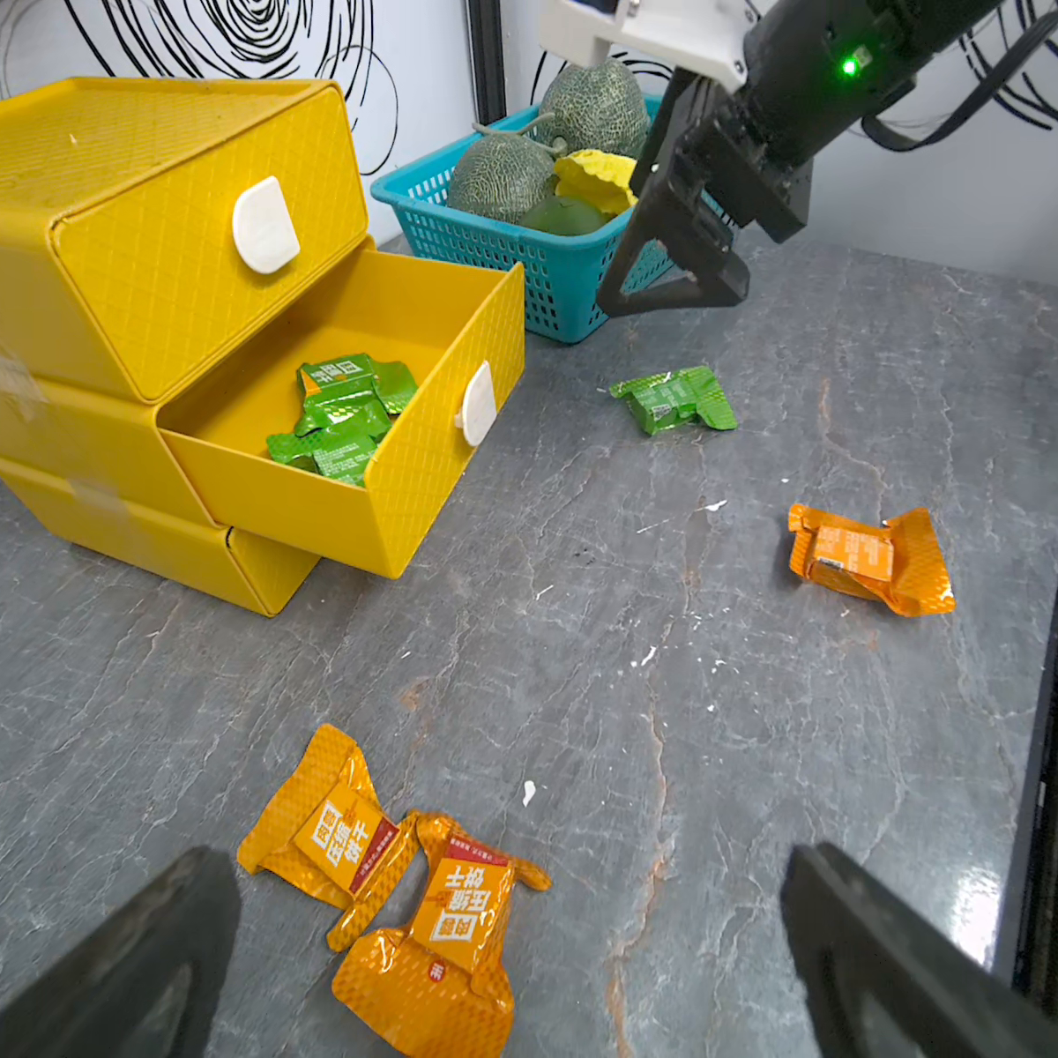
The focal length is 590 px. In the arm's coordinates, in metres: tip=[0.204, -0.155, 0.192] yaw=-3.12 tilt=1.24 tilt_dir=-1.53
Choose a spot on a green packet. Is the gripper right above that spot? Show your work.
Green packet: pixel (674, 398)
Where the gripper would land: (543, 1029)
Gap right in the picture ~ 0.119 m
Gap up in the picture ~ 0.358 m
Picture right, in the arm's axes = (cos(yaw), sin(yaw)) = (cos(-3.12), sin(-3.12)) = (-1.000, -0.022)
Picture up, in the arm's axes = (-sin(yaw), cos(yaw)) = (0.022, -1.000)
Move = gap right * picture right + gap up * picture up = 0.119 * (-1.000, -0.022) + 0.358 * (0.022, -1.000) = (-0.111, -0.361) m
Goal = tip + move = (0.204, -0.155) + (-0.111, -0.361) = (0.093, -0.516) m
Distance to move = sqrt((-0.111)**2 + (-0.361)**2) = 0.378 m
Lined up (within 0.02 m)? 0.378 >= 0.02, so no
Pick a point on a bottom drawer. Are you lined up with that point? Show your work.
Bottom drawer: pixel (227, 563)
Where the gripper would land: (543, 1029)
Gap right in the picture ~ -0.168 m
Gap up in the picture ~ 0.191 m
Picture right, in the arm's axes = (cos(yaw), sin(yaw)) = (cos(-3.12), sin(-3.12)) = (-1.000, -0.022)
Picture up, in the arm's axes = (-sin(yaw), cos(yaw)) = (0.022, -1.000)
Move = gap right * picture right + gap up * picture up = -0.168 * (-1.000, -0.022) + 0.191 * (0.022, -1.000) = (0.172, -0.187) m
Goal = tip + move = (0.204, -0.155) + (0.172, -0.187) = (0.376, -0.342) m
Distance to move = sqrt(0.172**2 + (-0.187)**2) = 0.254 m
Lined up (within 0.02 m)? 0.254 >= 0.02, so no
